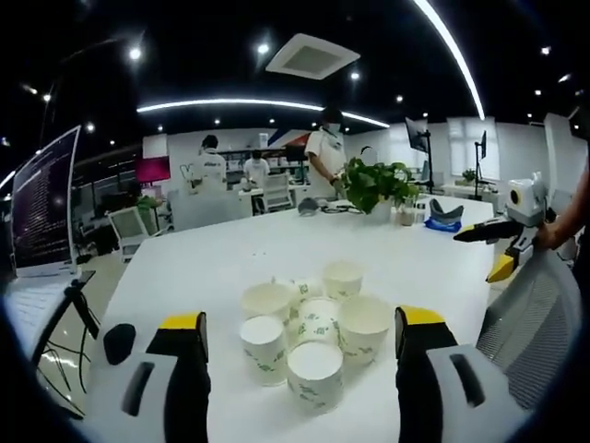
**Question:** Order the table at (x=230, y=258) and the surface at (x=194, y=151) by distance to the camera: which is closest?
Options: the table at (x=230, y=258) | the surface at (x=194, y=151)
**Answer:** the table at (x=230, y=258)

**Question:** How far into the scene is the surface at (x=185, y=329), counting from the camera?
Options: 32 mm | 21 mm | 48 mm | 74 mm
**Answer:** 74 mm

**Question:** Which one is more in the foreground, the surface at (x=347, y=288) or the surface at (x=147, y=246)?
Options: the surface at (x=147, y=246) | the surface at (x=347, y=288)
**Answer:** the surface at (x=347, y=288)

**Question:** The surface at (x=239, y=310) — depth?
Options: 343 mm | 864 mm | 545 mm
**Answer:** 343 mm

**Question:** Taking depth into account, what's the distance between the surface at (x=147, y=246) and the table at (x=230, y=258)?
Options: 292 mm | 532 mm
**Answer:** 532 mm

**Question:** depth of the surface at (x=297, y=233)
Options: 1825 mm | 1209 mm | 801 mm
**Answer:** 801 mm

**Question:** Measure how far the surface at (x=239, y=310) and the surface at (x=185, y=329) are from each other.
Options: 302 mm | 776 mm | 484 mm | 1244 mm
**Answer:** 302 mm

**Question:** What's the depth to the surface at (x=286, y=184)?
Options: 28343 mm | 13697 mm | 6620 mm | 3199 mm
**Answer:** 3199 mm

